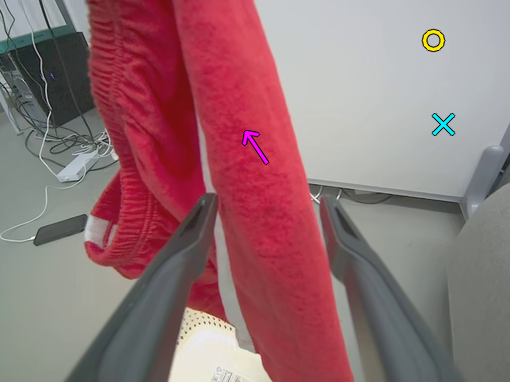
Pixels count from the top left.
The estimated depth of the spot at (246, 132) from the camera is 9.3 cm.
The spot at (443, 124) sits 54.9 cm from the camera.
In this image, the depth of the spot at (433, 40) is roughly 46.2 cm.
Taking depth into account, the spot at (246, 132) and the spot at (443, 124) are 63.7 cm apart.
